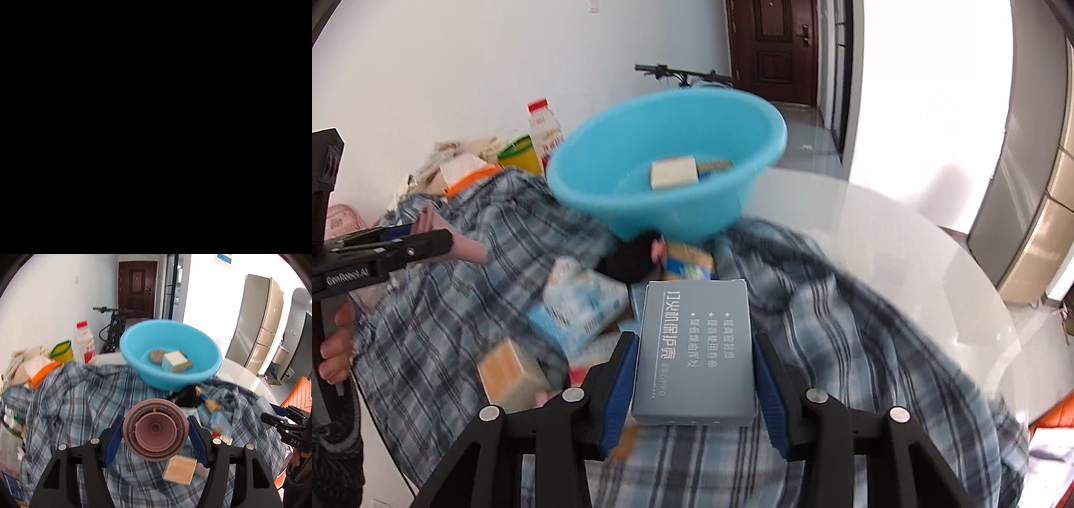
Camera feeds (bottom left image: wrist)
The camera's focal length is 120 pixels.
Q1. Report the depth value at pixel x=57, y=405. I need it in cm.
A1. 22.9

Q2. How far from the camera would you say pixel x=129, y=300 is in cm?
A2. 315.2

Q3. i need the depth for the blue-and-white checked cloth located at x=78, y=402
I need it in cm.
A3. 24.9

